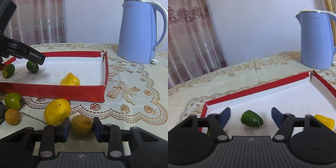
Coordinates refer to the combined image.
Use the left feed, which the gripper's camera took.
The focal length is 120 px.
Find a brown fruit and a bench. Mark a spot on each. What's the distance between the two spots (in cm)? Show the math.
Brown fruit: at (82, 127), depth ≈ 13.0 cm
Bench: at (156, 109), depth ≈ 18.6 cm
Offset in the image plane ≈ 13.9 cm
Depth offset = 18.6 - 13.0 = 5.6 cm
Distance = √(offset in the image plane² + depth offset²) = √(13.9² + 5.6²) = 15.0 cm
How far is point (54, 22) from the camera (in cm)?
119.3
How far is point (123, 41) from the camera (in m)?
0.389
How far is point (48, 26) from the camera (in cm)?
115.9
